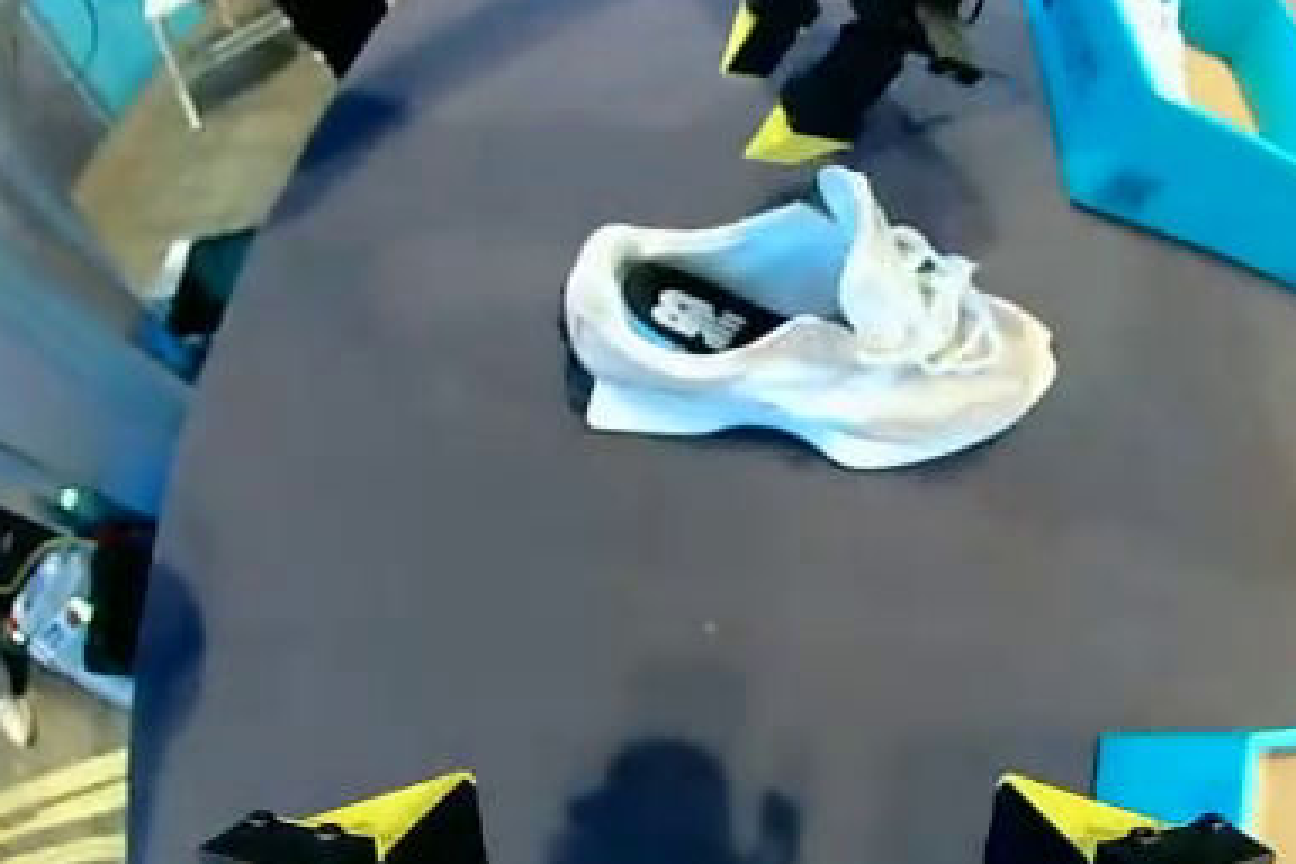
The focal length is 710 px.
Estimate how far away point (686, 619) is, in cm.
39.6
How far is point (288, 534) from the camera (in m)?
0.388
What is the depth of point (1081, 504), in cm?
42.8
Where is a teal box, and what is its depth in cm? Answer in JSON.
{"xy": [1294, 204], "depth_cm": 40.1}
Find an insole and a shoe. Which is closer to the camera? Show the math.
Insole: at (696, 315), depth ≈ 36.3 cm
Shoe: at (821, 325), depth ≈ 31.6 cm
Compare the depths: 31.6 < 36.3
Closer: shoe
